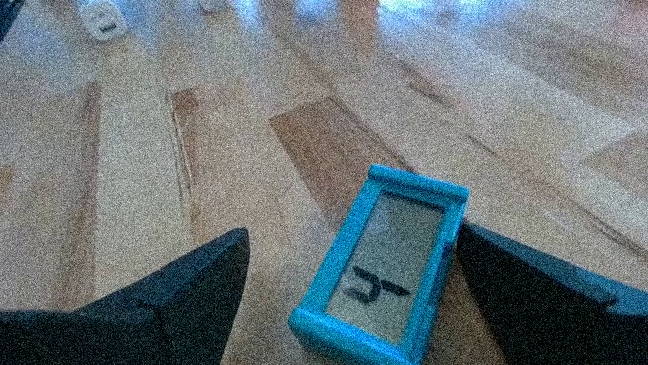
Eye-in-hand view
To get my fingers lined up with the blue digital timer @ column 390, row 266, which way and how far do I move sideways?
Right 6 mm.
